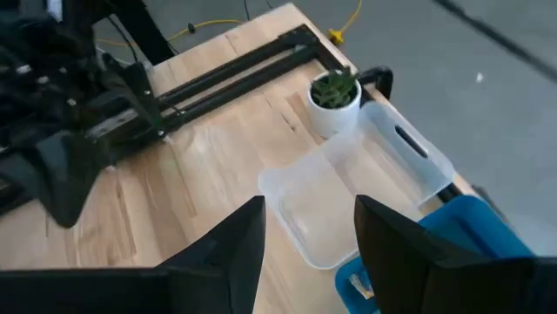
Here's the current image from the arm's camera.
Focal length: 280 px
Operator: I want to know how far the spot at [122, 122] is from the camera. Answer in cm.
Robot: 29
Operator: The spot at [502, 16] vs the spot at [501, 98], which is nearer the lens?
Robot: spot at [501, 98]
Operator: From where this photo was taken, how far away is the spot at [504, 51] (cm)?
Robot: 154
